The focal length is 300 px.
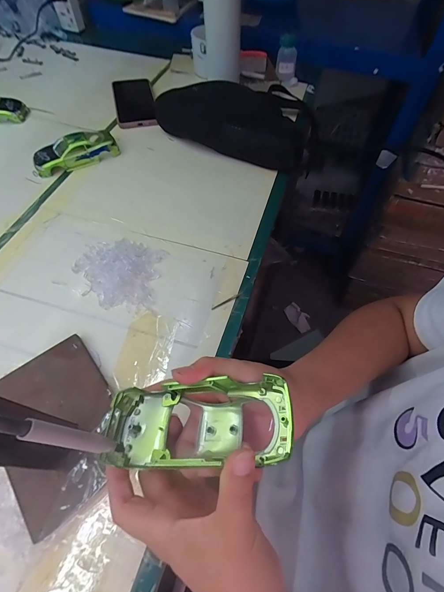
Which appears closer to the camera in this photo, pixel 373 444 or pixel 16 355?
pixel 373 444

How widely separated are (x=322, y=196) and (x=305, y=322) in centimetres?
49.0

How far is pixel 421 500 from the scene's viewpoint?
0.212 meters

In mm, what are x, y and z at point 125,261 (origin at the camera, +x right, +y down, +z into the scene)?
(-120, -45, 391)

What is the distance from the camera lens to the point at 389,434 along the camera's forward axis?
274mm

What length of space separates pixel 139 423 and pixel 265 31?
84.7 centimetres

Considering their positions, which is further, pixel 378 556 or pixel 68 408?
pixel 68 408

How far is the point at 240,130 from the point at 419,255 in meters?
0.743

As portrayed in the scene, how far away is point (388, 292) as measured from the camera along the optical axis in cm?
105.1

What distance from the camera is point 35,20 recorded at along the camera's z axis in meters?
0.717

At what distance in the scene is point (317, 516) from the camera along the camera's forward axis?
316 millimetres

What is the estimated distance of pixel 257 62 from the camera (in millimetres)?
631

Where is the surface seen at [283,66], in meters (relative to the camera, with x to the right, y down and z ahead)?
(0.132, -0.482, 0.608)

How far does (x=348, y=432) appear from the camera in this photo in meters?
0.328

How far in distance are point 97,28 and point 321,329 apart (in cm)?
115.6

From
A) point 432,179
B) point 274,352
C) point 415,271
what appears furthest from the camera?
point 274,352

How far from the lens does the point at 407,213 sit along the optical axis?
0.785 metres

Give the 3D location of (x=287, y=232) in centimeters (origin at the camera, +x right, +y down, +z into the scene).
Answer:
(25.9, -25.0, 114.5)

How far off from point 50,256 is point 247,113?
1.180ft

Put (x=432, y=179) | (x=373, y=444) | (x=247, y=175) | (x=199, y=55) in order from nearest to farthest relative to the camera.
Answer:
(x=373, y=444), (x=247, y=175), (x=199, y=55), (x=432, y=179)

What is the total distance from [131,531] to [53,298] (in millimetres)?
278

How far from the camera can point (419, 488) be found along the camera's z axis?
0.714 ft

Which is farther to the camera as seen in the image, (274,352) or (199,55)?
(274,352)
